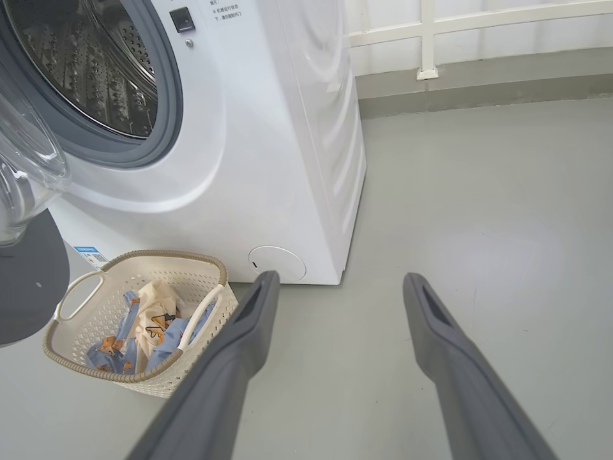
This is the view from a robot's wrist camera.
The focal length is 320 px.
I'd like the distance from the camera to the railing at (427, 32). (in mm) Approximately 950 mm.
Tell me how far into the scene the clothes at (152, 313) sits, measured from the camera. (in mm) Approximately 521 mm.
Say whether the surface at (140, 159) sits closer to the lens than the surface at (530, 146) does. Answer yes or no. Yes.
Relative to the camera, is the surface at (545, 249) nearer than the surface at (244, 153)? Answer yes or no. No.
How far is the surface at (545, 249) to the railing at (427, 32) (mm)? Approximately 796 mm.
